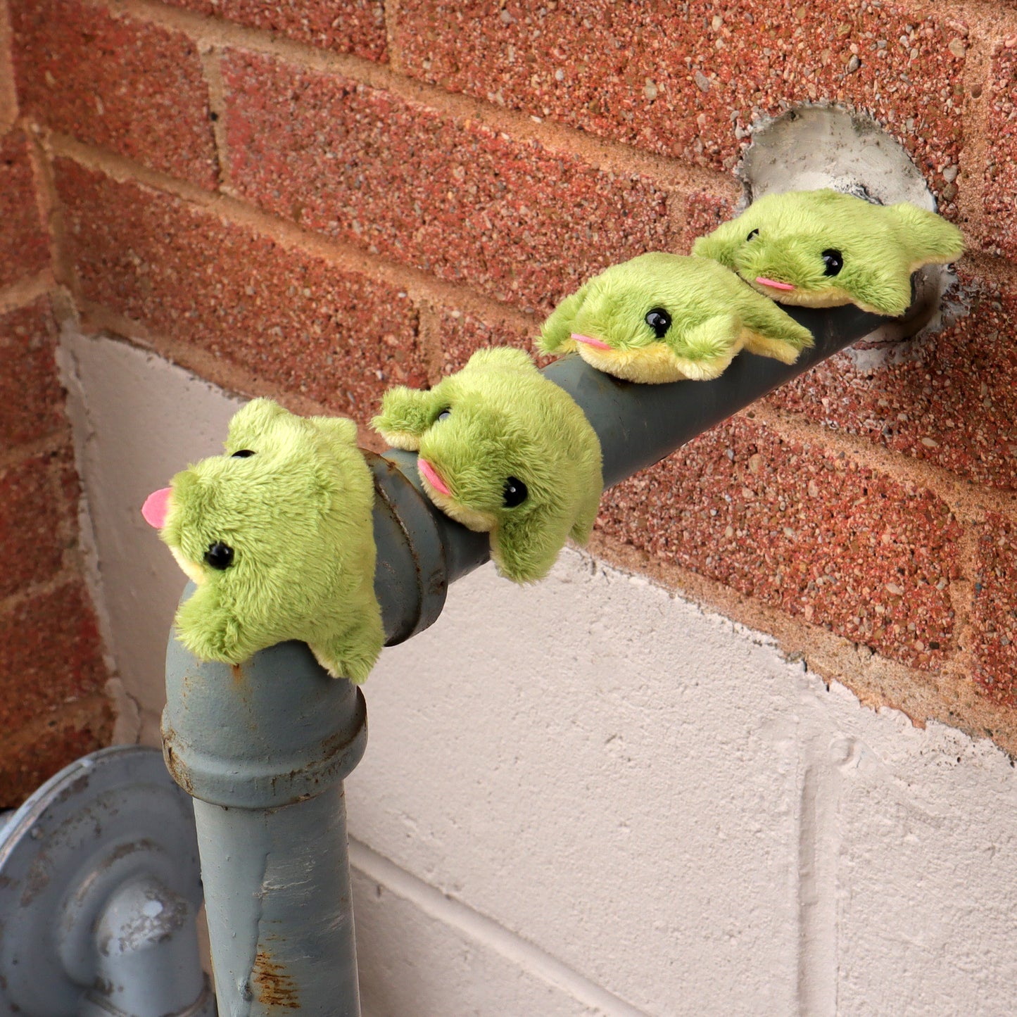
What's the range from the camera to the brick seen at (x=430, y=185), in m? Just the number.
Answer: 0.973
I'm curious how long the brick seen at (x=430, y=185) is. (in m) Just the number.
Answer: 0.226
